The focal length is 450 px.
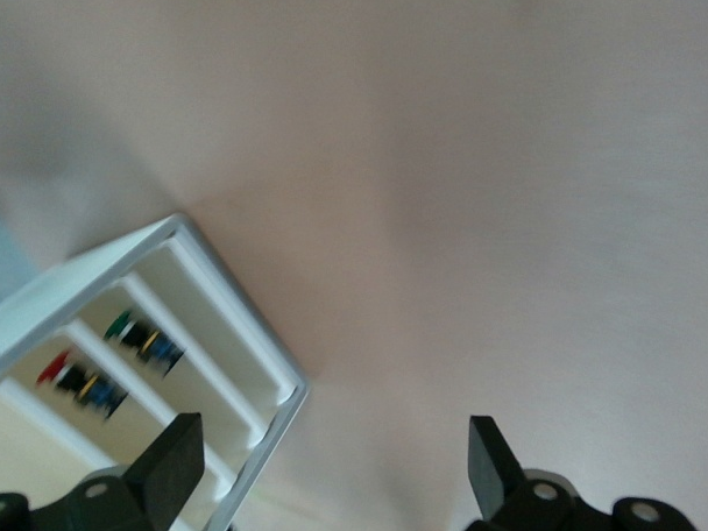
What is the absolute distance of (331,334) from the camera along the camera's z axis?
519mm

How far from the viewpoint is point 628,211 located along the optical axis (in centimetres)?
28.3

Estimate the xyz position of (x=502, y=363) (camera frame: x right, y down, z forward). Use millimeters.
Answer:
(140, 93, 420)

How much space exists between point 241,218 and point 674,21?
373mm

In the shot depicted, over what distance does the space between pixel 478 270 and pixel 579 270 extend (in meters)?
0.08

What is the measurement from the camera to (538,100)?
26.8 cm

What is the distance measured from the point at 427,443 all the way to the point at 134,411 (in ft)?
1.13

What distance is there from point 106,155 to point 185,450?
0.46 meters

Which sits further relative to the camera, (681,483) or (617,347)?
(681,483)

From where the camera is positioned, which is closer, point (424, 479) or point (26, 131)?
point (26, 131)

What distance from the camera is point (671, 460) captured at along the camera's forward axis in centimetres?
39.9

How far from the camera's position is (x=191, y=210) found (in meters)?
0.49

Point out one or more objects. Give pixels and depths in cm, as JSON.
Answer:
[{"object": "button", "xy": [79, 381], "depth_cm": 44.5}]

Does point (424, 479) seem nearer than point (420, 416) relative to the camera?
No

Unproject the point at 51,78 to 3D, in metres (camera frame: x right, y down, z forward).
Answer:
(-0.306, -0.189, 0.462)

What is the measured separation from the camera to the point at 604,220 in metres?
0.29

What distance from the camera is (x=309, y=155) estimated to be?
373 mm

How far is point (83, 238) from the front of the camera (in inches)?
25.17
